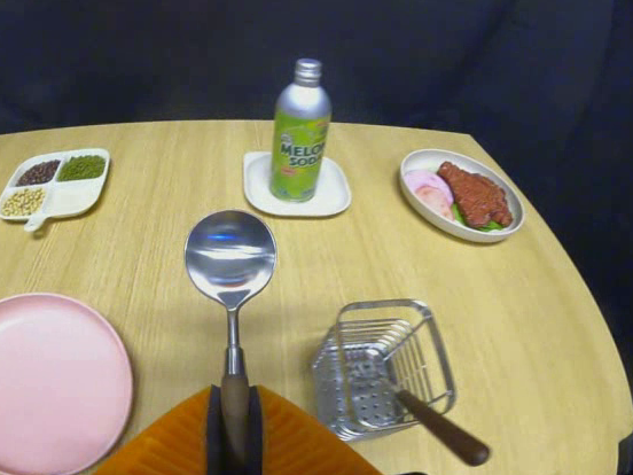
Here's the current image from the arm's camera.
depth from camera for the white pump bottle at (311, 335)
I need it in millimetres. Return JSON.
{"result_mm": null}
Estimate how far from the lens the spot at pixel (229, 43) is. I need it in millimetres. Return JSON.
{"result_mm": 571}
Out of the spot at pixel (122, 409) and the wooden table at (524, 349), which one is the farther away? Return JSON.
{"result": "wooden table at (524, 349)"}
